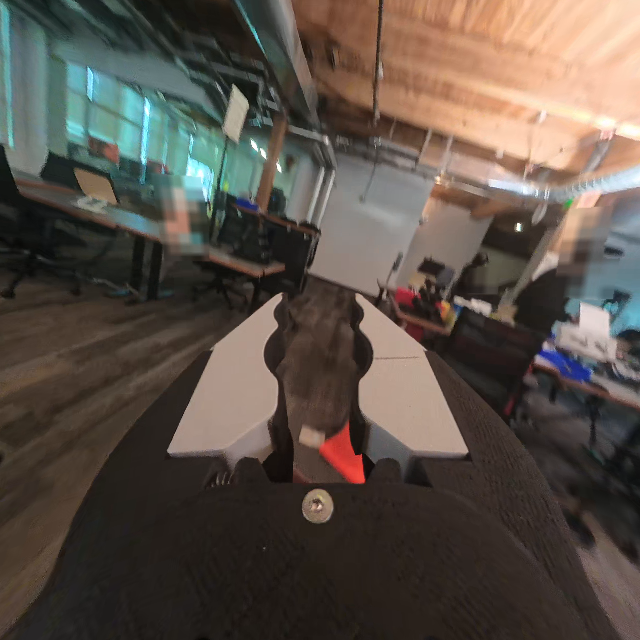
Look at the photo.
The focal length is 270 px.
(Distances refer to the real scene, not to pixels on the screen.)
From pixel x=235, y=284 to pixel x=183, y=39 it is 12 ft.
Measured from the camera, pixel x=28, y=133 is 16 ft away.
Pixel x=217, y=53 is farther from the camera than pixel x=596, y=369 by 5 ft.
